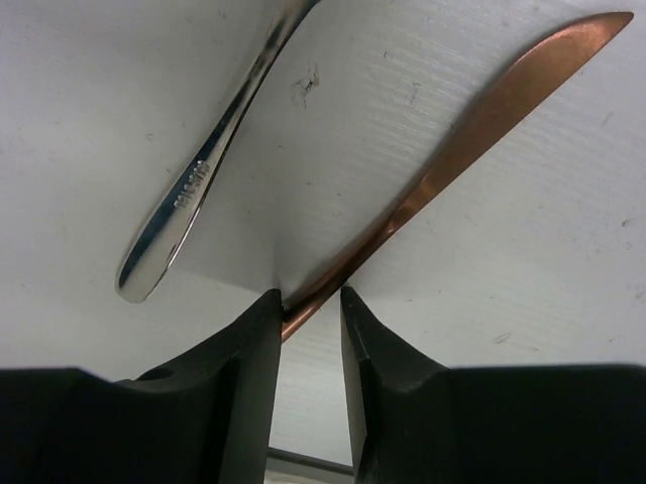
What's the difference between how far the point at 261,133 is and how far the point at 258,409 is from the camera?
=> ~21 mm
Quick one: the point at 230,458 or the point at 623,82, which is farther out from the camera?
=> the point at 623,82
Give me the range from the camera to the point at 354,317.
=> ~111 mm
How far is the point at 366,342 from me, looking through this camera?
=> ~91 mm
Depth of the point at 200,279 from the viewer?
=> ~153 mm
